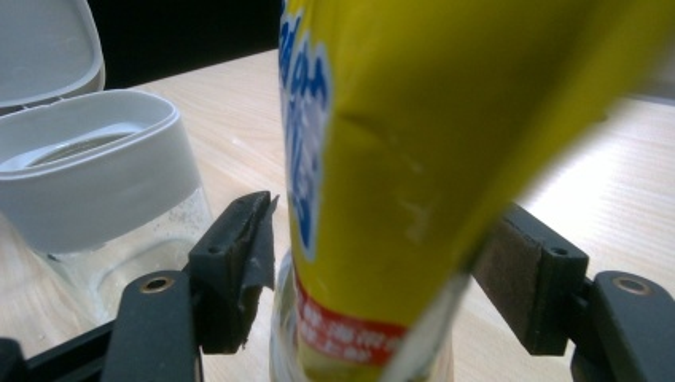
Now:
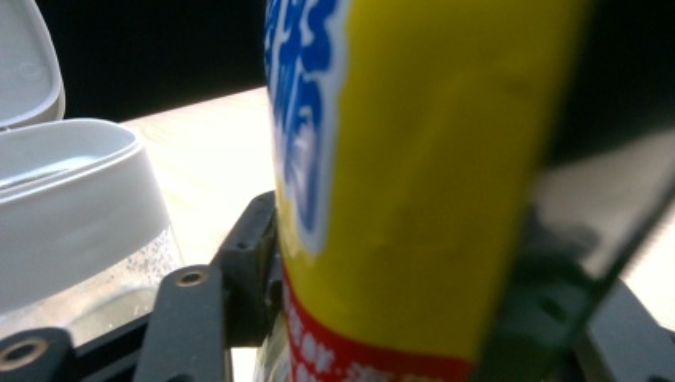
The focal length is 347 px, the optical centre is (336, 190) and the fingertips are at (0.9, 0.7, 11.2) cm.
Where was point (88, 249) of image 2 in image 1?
[140, 202]
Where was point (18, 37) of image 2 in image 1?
[64, 15]
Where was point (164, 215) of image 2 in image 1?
[197, 176]
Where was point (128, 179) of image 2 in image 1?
[170, 145]
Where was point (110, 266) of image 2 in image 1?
[156, 217]
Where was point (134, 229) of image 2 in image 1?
[175, 187]
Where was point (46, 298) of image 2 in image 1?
[108, 241]
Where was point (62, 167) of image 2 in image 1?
[109, 133]
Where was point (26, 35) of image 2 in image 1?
[71, 16]
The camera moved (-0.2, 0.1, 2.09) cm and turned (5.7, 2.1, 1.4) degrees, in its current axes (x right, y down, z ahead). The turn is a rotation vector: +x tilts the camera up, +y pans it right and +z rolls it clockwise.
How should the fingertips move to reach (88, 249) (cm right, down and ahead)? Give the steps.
In image 1: (140, 202)
Lens distortion: small
Corrected for the turn = (140, 202) rotated by (-5.7, -2.1, -1.4) degrees = (122, 243)
Parallax in x = 122 - 88 = 34 px
Pixels from centre = 122 - 336 = -214 px
Depth = (focal length * move right - pixels from centre * move ahead) / parallax = (347 * (-0.2) - (-214) * 2.09) / 34 = (-69.4 - (-447.26)) / 34 = 377.86 / 34 = 11.1 cm
Right of the camera = (x - centre x) * depth / focal length = (88 - 336) * 11.1 / 347 = -7.9 cm
Down from the camera = (y - centre y) * depth / focal length = (249 - 190) * 11.1 / 347 = 1.9 cm
Offset = (right, down, depth) - fingertips = (-7.9, 1.9, 11.1) - (0.9, 0.7, 11.2) = (-8.8, 1.2, -0.1) cm
Is that point where the fingertips would close? no
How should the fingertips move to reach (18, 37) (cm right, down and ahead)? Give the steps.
In image 1: (64, 15)
Lens distortion: small
Corrected for the turn = (64, 15) rotated by (-5.7, -2.1, -1.4) degrees = (52, 59)
Parallax in x = 52 - 18 = 34 px
Pixels from centre = 52 - 336 = -284 px
Depth = (focal length * move right - pixels from centre * move ahead) / parallax = (347 * (-0.2) - (-284) * 2.09) / 34 = (-69.4 - (-593.56)) / 34 = 524.16 / 34 = 15.4 cm
Right of the camera = (x - centre x) * depth / focal length = (18 - 336) * 15.4 / 347 = -14.1 cm
Down from the camera = (y - centre y) * depth / focal length = (37 - 190) * 15.4 / 347 = -6.8 cm
Offset = (right, down, depth) - fingertips = (-14.1, -6.8, 15.4) - (0.9, 0.7, 11.2) = (-15.0, -7.5, 4.2) cm
Is that point where the fingertips would close? no
